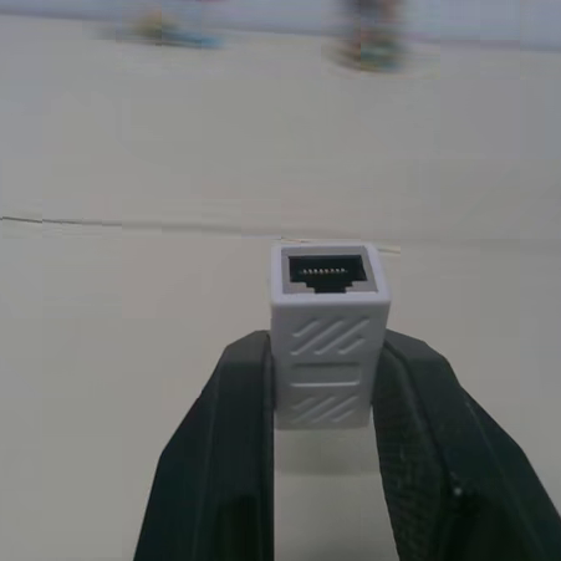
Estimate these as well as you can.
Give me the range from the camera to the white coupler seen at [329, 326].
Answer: About 3in from the camera.
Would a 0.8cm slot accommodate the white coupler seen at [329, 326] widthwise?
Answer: nope
